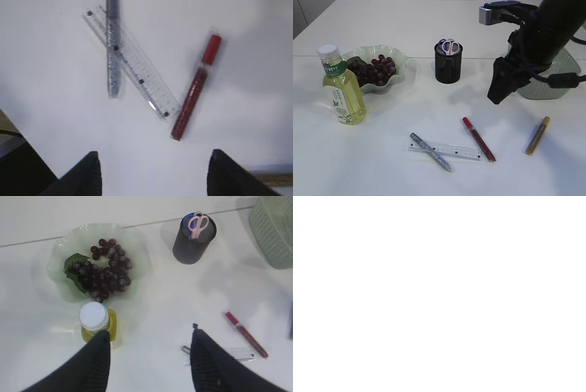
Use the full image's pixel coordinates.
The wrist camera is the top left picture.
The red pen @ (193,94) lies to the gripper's right.
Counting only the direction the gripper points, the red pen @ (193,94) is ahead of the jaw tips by 16.1 centimetres.
